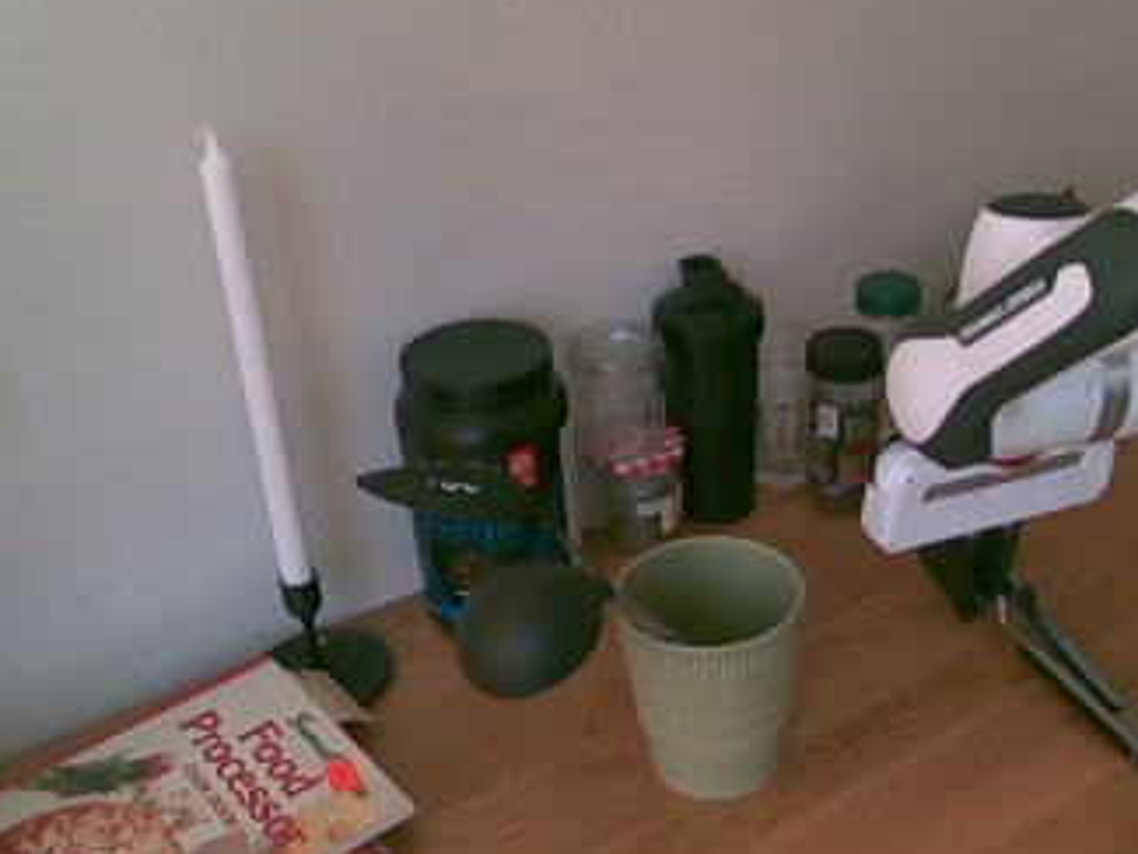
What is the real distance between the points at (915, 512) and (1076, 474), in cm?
13.7
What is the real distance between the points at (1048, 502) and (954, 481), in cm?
9.3
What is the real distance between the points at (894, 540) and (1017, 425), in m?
0.20
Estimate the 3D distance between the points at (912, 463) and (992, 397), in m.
0.20
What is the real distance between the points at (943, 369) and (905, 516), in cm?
20.3
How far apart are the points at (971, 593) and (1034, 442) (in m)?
0.26
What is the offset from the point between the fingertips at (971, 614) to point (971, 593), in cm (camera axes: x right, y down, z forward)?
-0.5, -2.0, -3.0
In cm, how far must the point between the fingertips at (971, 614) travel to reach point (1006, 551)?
6.9
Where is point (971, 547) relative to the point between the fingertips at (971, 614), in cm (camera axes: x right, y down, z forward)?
-1.0, -5.6, -5.7
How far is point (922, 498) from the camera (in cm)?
98.3
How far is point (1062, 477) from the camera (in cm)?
102.5
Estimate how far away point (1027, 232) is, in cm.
87.5
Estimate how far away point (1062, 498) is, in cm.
103.7
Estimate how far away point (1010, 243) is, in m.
0.88
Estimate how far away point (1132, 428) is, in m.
0.85
